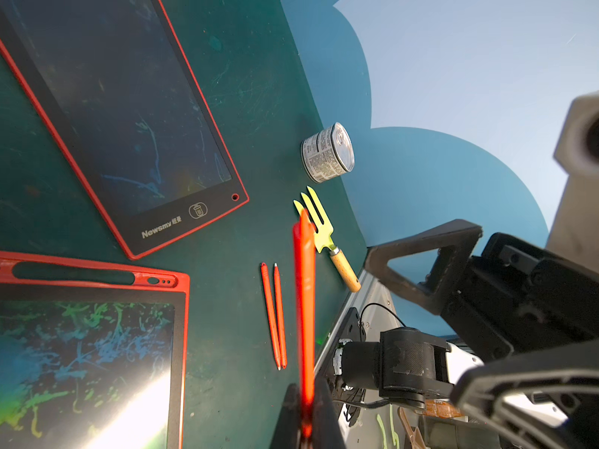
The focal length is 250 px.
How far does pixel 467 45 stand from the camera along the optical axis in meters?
0.421

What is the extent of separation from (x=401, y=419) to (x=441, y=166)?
512 millimetres

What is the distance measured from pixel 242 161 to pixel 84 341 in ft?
0.689

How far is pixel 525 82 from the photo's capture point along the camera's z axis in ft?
1.343

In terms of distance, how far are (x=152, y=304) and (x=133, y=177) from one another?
0.093m

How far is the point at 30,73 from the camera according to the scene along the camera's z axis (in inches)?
6.55

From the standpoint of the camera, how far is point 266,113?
35.9 centimetres

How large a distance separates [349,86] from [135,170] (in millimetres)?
429

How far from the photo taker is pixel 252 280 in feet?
0.901

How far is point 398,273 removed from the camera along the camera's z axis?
0.546ft

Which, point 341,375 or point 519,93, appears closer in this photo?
point 341,375

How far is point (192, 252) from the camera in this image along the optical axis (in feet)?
0.742

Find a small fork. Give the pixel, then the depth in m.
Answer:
[323, 236], 0.406 m

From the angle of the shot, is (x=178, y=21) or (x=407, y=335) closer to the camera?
(x=178, y=21)

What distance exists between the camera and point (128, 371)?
16.8 cm

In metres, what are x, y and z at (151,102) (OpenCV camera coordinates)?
(-0.127, -0.097, 0.226)

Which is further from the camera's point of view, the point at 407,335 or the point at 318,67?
the point at 318,67

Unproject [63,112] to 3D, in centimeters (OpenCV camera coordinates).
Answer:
(-15.6, -6.9, 17.5)
